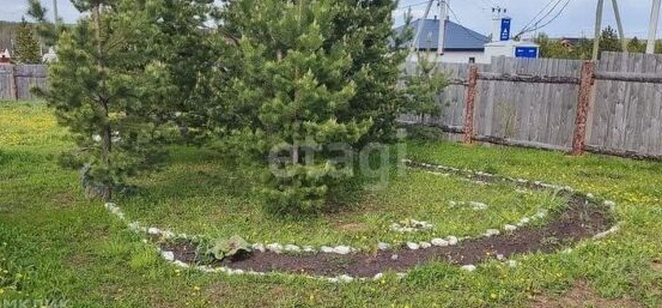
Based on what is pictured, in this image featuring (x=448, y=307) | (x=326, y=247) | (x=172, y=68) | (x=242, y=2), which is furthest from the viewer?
(x=172, y=68)

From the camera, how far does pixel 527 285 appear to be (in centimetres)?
436

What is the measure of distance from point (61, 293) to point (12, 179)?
454 centimetres

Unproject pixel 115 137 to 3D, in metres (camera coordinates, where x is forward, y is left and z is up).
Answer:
(7.07, 2.57, 0.20)

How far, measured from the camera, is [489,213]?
6.23 metres

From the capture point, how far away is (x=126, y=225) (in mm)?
5747

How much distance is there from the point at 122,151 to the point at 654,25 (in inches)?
366

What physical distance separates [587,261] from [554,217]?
1.44m

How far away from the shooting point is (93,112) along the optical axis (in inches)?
244

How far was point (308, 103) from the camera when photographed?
572cm

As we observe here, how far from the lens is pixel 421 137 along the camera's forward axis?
468 inches

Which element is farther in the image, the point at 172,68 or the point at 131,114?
the point at 172,68

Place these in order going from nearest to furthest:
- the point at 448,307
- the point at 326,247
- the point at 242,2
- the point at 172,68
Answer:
the point at 448,307 < the point at 326,247 < the point at 242,2 < the point at 172,68

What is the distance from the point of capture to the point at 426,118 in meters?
12.4

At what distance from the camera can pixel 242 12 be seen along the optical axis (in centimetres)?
627

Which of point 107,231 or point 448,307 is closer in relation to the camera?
point 448,307

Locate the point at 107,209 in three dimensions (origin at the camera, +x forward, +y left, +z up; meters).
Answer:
(6.36, 2.41, -0.59)

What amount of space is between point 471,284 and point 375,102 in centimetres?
425

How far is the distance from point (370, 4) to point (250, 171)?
3.54m

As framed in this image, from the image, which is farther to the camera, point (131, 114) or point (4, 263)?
point (131, 114)

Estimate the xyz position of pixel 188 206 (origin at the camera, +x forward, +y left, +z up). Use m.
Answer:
(6.47, 1.56, -0.58)

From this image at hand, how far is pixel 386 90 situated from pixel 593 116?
3945 millimetres

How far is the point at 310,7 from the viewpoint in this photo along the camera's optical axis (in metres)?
5.72
